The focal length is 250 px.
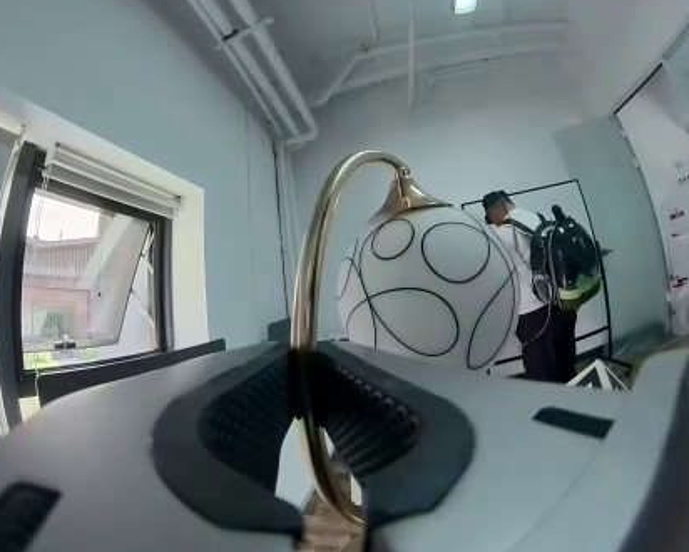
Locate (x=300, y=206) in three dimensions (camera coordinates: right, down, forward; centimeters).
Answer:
(-43.3, -68.3, 240.3)

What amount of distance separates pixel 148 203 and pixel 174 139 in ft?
1.122

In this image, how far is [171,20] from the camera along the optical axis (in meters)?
0.757

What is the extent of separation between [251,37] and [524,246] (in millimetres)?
2173

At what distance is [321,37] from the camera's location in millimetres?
1718

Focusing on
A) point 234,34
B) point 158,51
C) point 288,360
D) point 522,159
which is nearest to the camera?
point 288,360

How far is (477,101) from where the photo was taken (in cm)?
218.5

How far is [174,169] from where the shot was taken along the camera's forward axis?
2.997ft

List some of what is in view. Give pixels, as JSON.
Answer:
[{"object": "person", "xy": [546, 335]}, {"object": "globe shade", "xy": [430, 290]}]

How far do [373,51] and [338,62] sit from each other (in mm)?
386

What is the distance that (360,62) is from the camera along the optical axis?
2.050 m

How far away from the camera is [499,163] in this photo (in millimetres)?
2173

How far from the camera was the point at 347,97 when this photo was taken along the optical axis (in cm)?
236.4

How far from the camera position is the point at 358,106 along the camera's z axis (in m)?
2.351

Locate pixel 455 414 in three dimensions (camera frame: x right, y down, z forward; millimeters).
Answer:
(29, 37, 64)

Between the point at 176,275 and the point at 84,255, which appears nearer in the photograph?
the point at 84,255

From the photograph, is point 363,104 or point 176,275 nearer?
point 176,275

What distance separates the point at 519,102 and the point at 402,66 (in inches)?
53.17
